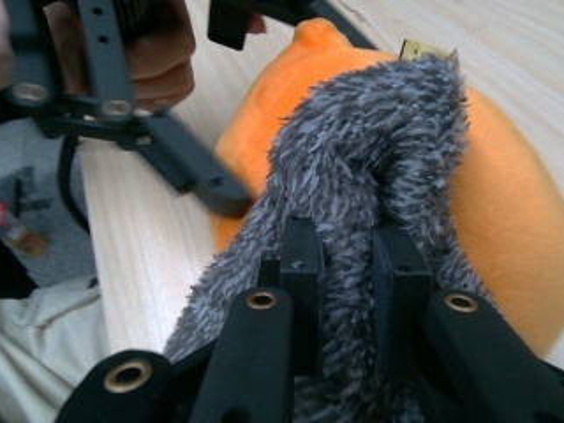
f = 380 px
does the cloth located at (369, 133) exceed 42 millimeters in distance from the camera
Yes.
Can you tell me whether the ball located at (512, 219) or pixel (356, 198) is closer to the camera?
Pixel (356, 198).
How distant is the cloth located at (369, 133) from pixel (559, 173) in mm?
187 millimeters.
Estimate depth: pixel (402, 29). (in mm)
318 millimeters.
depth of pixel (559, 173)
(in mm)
211 millimeters.
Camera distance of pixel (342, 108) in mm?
88 millimeters.
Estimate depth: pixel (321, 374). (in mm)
77 millimeters.
